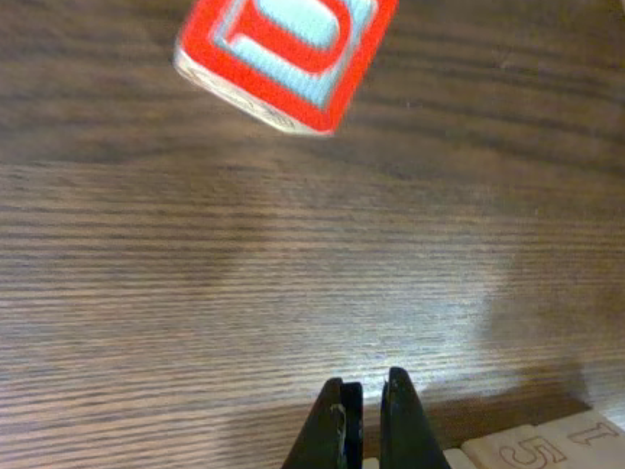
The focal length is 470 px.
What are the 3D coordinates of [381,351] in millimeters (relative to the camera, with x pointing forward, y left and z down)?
(137, -20, 34)

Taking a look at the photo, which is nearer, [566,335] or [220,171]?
[220,171]

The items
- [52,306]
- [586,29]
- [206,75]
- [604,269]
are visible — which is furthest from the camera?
[604,269]

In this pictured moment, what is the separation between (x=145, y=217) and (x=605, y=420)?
17.2cm

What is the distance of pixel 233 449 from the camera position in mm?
130

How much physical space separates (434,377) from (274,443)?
0.172 feet

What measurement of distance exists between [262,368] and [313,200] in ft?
0.155

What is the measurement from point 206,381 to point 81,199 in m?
0.054

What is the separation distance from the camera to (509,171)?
136 mm

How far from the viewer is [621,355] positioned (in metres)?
0.168

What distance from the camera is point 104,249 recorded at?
0.364 feet

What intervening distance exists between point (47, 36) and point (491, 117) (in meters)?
0.110

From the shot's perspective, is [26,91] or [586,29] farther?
[586,29]

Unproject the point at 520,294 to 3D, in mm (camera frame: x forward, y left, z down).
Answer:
(147, -68, 20)

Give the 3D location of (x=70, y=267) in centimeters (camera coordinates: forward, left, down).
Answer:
(11.0, 5.4, 0.7)

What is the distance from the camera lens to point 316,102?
0.287 feet

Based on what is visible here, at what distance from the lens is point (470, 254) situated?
0.455 feet

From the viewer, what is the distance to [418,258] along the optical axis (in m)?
0.134

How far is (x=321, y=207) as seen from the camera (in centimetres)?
12.3

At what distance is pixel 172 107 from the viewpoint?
10.8cm

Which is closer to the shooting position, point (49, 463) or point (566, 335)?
point (49, 463)

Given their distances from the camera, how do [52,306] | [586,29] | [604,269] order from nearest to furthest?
[52,306]
[586,29]
[604,269]

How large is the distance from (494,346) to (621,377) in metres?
0.066
